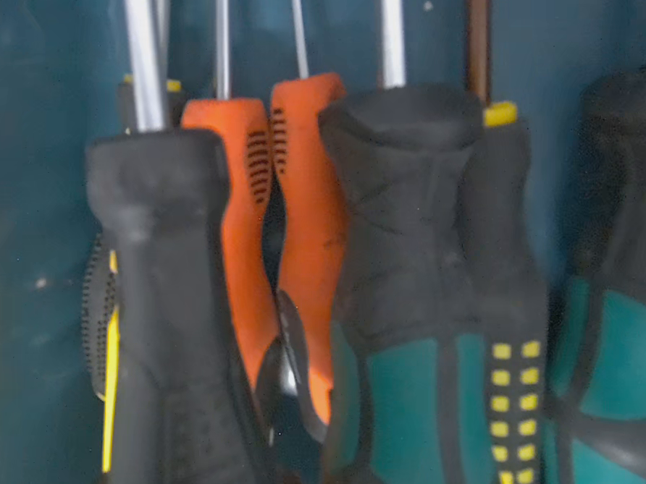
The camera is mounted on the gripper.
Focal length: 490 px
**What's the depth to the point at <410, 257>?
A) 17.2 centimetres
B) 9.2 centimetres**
B

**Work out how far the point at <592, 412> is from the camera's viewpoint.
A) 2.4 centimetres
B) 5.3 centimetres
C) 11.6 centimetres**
C

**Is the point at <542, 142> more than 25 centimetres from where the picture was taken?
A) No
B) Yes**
A

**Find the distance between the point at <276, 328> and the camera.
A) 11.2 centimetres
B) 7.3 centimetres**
A

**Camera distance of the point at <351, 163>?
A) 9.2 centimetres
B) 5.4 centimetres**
A

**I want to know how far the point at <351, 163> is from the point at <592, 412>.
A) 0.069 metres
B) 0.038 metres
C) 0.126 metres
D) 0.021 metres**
A

